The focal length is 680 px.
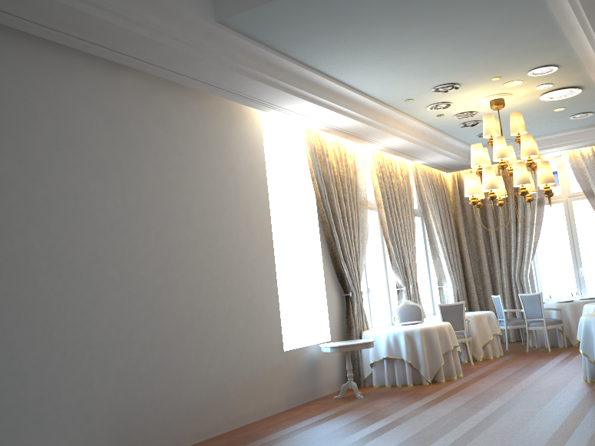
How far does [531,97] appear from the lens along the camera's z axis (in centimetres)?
1111

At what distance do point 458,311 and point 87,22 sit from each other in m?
8.29

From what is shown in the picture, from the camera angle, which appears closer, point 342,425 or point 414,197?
point 342,425

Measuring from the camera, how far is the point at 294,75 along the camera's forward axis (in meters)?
8.56

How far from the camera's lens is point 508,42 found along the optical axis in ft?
27.4

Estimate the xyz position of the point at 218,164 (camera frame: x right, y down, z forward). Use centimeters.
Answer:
(-101, -75, 869)

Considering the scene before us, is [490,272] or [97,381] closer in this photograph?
[97,381]

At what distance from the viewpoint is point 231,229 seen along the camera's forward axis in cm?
873

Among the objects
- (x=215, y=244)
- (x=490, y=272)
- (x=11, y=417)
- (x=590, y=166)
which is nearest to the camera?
(x=11, y=417)

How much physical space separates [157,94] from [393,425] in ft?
14.9

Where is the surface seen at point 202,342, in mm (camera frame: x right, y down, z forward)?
(-1097, 1380, 7923)

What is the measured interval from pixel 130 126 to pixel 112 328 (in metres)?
2.18

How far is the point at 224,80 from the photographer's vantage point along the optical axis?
7.95m

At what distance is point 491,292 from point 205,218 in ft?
30.5

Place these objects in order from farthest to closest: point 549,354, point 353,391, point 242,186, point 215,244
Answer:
point 549,354, point 353,391, point 242,186, point 215,244

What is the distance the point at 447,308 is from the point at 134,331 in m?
6.59

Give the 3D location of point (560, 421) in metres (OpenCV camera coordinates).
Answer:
(2.56, 1.94, 6.68)

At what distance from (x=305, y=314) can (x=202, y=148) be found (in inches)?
141

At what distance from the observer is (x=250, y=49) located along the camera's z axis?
7.60 m

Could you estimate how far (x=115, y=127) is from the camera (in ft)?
23.6

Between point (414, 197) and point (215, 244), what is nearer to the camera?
point (215, 244)

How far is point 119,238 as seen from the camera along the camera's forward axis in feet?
23.1

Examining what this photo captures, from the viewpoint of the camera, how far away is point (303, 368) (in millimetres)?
9751
